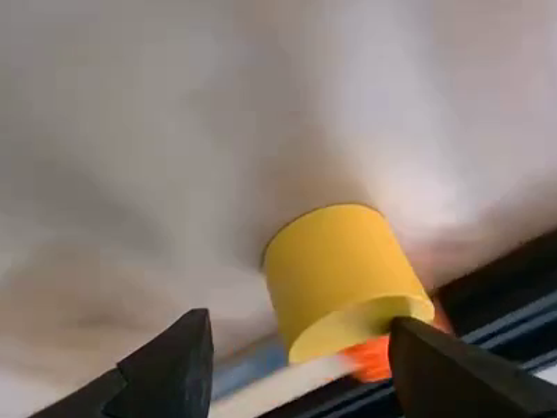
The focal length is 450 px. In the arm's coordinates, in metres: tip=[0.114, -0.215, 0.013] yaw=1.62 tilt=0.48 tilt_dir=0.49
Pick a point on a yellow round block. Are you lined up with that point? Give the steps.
Yellow round block: pixel (346, 278)
Spot straight below the gripper: (304, 328)
Gap right in the image ≈ 0.009 m
Gap up in the image ≈ 0.017 m
Image right, in the arm's axes = (cos(yaw), sin(yaw)) = (cos(1.62), sin(1.62)) = (-0.049, 0.999)
Image up, in the arm's axes = (-sin(yaw), cos(yaw)) = (-0.999, -0.049)
Move = gap right * image right + gap up * image up = 0.009 * (-0.049, 0.999) + 0.017 * (-0.999, -0.049) = (-0.017, 0.008) m
New position = tip + move = (0.114, -0.215) + (-0.017, 0.008) = (0.097, -0.207) m
Length of the move = sqrt((-0.017)^2 + 0.008^2) = 0.019 m
Lined up (within 0.02 m)? 0.019 < 0.02, so yes
